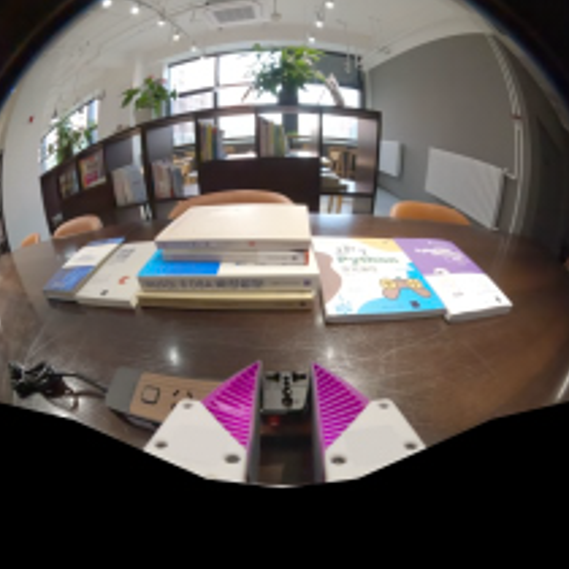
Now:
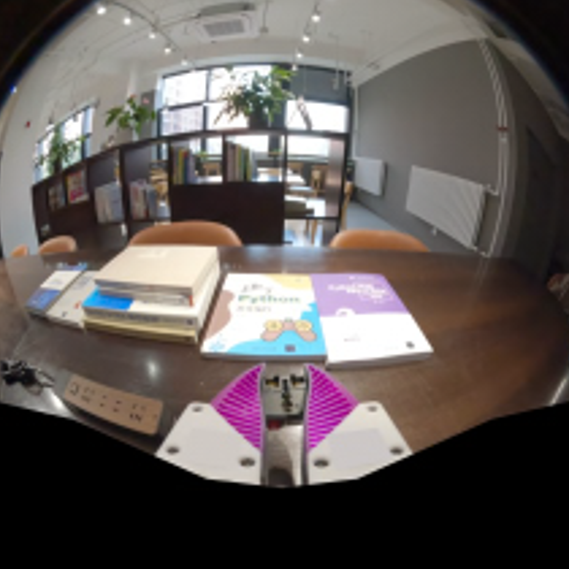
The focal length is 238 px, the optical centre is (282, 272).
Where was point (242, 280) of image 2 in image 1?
[331, 243]
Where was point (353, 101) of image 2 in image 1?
[365, 85]
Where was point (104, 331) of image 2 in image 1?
[171, 308]
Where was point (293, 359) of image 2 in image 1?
[419, 315]
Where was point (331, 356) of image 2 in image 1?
[451, 309]
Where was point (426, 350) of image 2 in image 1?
[508, 305]
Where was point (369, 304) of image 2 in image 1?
[455, 265]
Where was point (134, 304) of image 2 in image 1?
[222, 268]
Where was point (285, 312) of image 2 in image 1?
[392, 272]
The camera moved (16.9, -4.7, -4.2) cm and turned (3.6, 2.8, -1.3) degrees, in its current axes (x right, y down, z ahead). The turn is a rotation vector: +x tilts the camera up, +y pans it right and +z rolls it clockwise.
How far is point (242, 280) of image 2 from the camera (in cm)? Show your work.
Match in image 1: (331, 243)
Lens distortion: small
With the camera's turn undone = (331, 243) rotated by (-3.6, -2.8, 1.3) degrees = (319, 259)
Shift in x = 319 - 242 = 77 px
Pixels from centre = 319 - 282 = 37 px
Depth = (focal length * move right - pixels from centre * move ahead) / shift = (238 * 16.9 - 37 * (-4.2)) / 77 = (4022.2 - (-155.4)) / 77 = 4177.6 / 77 = 54.3 cm
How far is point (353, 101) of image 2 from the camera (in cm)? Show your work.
Match in image 1: (365, 85)
Lens distortion: too large to triangulate
Depth by eye ≈ 471.7 cm
